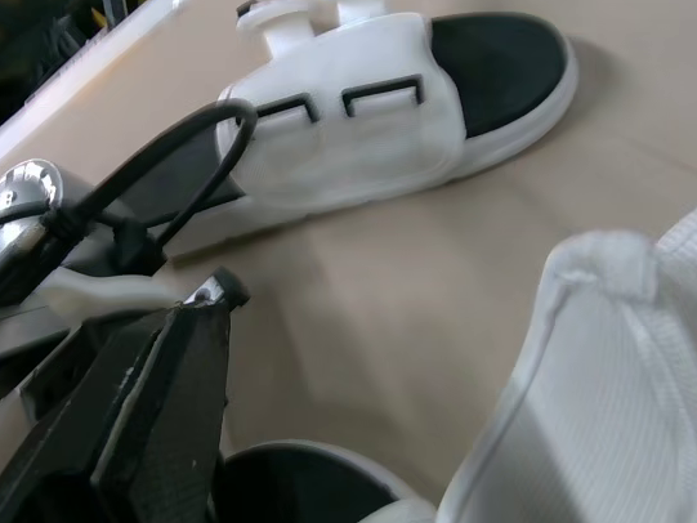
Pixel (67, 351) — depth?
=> 16.1 cm from the camera.
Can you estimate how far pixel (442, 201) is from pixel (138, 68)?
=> Just about 40.9 cm.
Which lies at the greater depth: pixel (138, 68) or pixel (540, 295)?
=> pixel (138, 68)
